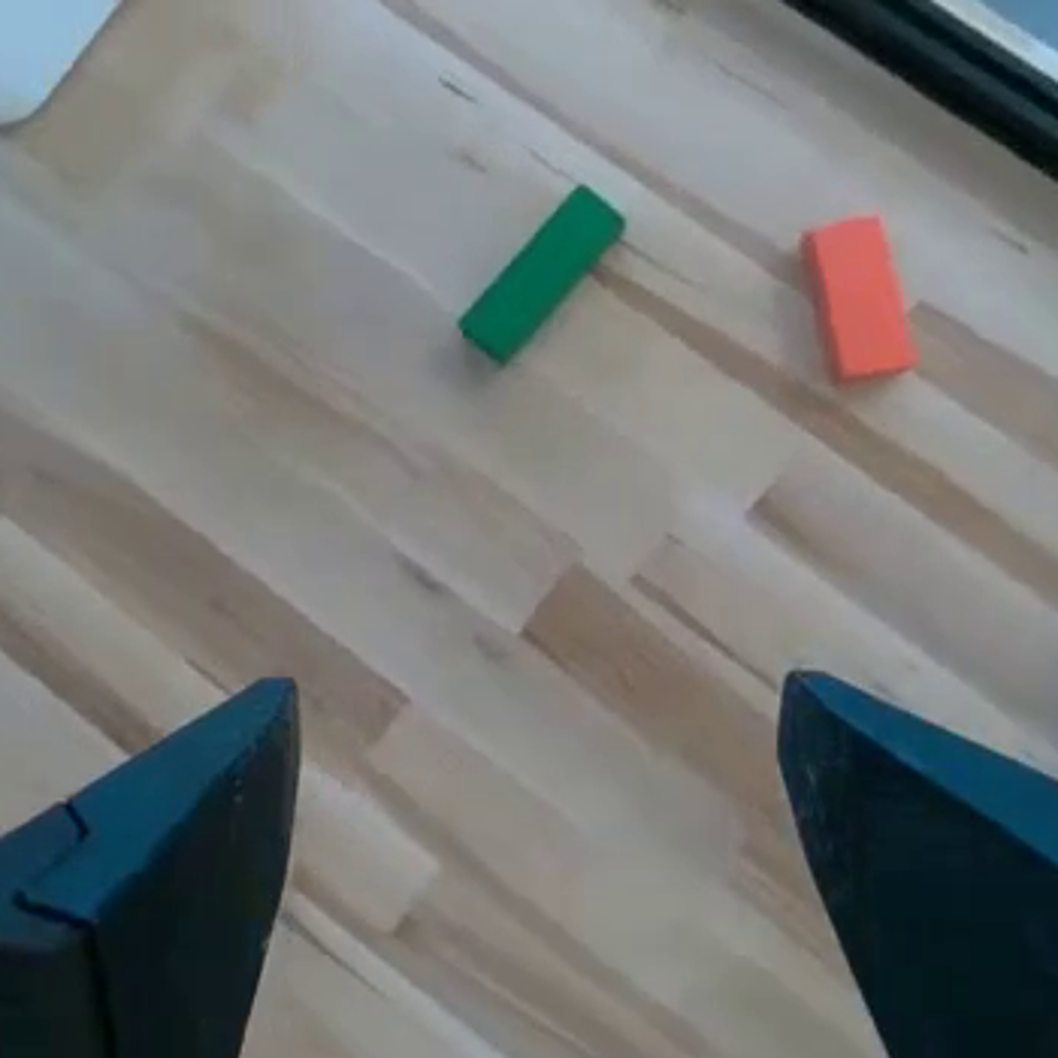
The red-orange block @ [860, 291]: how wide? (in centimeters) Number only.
3.4
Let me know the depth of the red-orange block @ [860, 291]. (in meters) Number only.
0.376
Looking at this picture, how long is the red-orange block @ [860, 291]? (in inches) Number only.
2.5
